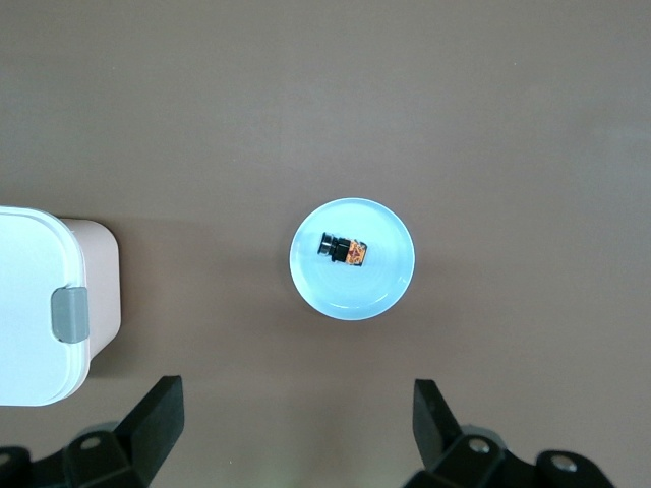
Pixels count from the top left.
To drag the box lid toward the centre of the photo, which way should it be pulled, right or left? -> right
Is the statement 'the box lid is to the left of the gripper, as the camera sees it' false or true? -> true
